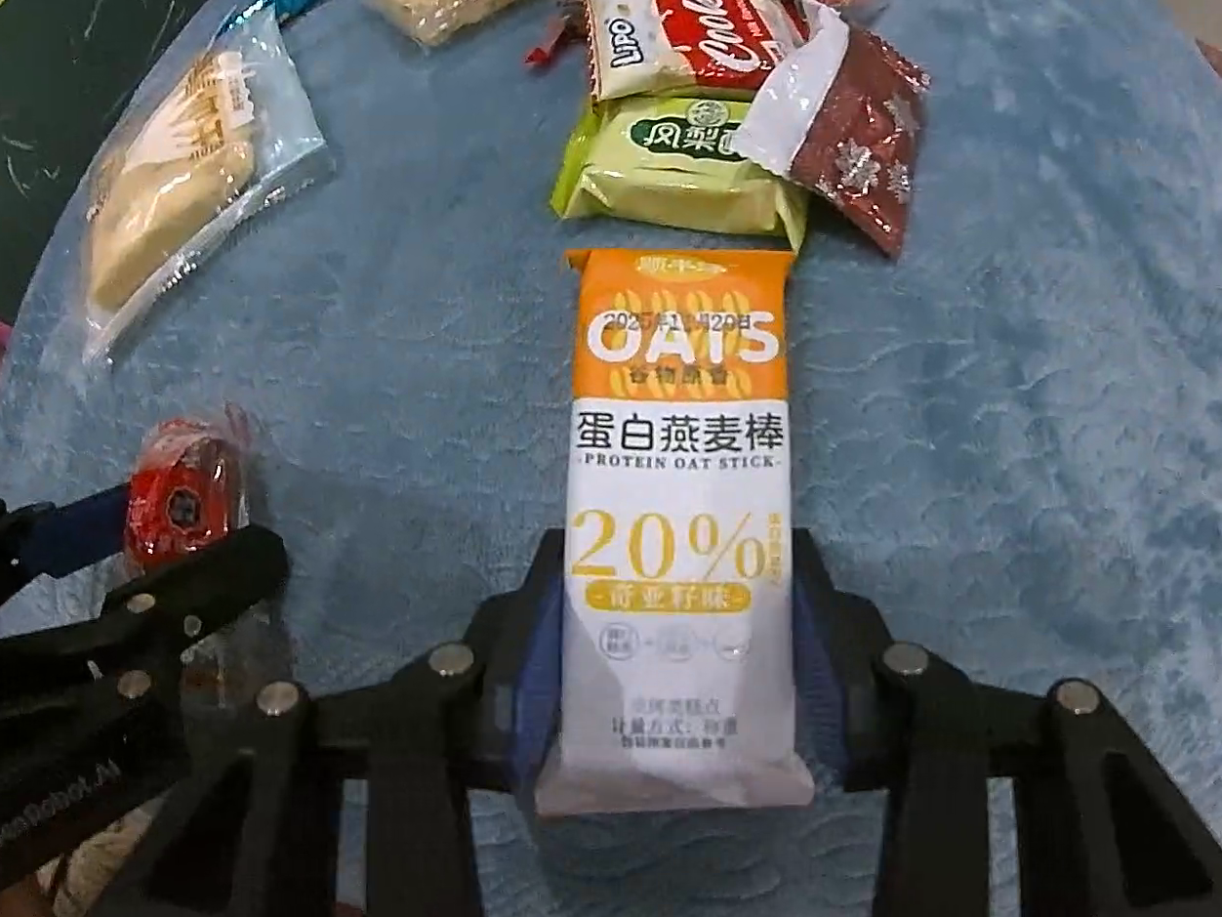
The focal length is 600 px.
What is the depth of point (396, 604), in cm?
12.4
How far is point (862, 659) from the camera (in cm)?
7.8
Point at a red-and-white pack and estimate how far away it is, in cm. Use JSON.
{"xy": [660, 31], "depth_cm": 15.3}
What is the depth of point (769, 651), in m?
0.097
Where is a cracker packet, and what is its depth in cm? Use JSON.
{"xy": [675, 662], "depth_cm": 9.6}
